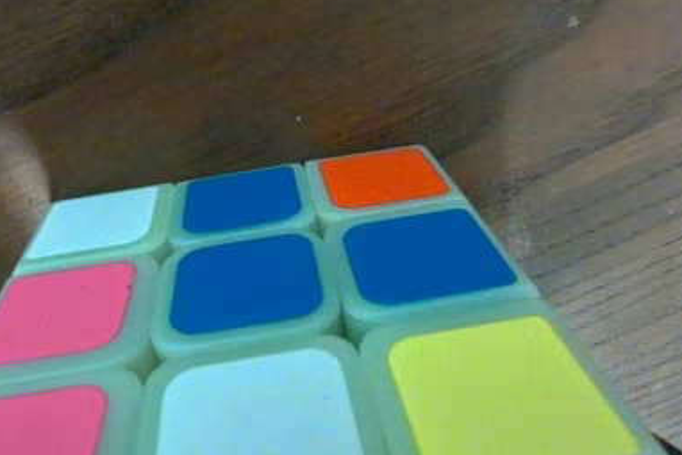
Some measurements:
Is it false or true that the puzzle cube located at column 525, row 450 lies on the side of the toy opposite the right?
False
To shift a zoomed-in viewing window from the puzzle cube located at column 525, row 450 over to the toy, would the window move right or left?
Left
